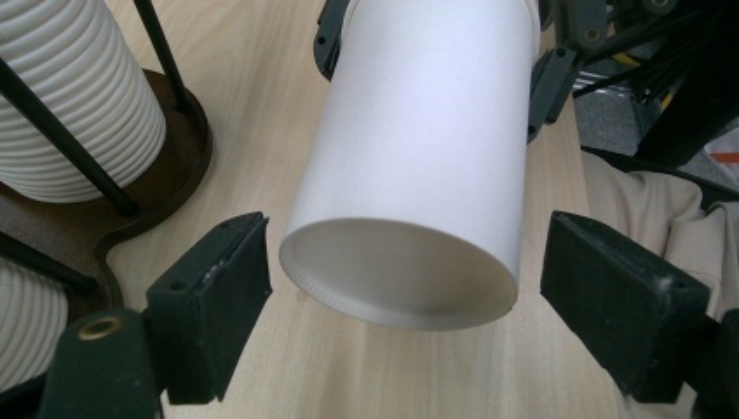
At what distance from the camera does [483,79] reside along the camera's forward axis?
0.09 m

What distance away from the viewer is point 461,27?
0.312ft

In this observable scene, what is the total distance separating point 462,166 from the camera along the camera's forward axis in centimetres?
7.8

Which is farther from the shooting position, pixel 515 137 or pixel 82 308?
pixel 82 308

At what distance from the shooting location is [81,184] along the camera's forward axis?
6.40 inches

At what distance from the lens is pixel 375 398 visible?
15.9cm

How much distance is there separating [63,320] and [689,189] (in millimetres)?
420

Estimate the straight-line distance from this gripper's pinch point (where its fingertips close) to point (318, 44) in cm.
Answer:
7.6

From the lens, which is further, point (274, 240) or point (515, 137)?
point (274, 240)

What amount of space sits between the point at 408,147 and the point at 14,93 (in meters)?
0.11

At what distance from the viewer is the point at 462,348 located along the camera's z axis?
173 mm

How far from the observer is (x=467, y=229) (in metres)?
0.07

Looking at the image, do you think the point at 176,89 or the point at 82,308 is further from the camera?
the point at 176,89

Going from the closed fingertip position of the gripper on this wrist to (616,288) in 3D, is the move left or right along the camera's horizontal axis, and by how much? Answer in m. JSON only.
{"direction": "right", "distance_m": 0.037}

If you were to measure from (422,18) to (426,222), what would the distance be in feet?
0.19

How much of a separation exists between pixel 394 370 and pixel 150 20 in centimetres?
18.2

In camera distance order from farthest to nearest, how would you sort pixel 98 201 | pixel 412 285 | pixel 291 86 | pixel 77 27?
pixel 291 86 → pixel 98 201 → pixel 77 27 → pixel 412 285

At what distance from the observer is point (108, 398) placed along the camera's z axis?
47mm

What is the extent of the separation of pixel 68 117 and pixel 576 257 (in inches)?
6.75

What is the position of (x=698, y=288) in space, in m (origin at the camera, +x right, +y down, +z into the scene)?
(0.052, 0.012, 0.059)

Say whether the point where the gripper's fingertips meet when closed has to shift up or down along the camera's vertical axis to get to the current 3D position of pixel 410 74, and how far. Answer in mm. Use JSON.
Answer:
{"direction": "up", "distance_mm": 39}

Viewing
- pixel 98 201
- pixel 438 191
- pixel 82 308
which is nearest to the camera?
pixel 438 191

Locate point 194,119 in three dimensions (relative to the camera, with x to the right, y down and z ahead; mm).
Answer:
(-95, -49, 203)

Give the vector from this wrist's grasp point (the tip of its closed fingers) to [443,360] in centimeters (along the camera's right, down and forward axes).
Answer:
(2.3, 6.0, 5.6)

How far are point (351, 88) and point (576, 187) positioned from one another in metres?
0.18

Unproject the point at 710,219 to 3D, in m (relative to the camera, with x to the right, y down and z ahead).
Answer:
(0.263, 0.007, 0.290)

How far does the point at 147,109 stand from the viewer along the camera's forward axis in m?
0.17
